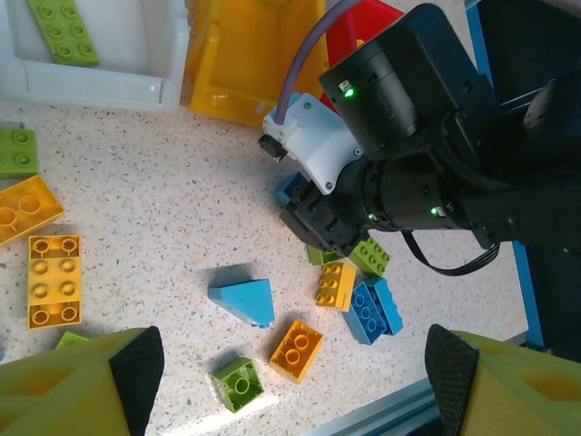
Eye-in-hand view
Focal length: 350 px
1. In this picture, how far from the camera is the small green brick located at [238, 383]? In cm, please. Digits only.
30.5
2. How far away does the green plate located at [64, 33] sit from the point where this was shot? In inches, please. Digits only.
11.1
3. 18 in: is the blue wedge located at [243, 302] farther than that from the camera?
No
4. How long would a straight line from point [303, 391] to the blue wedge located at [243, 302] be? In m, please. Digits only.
0.127
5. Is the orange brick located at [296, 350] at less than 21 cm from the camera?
No
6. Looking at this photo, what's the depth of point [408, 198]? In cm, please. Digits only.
21.5
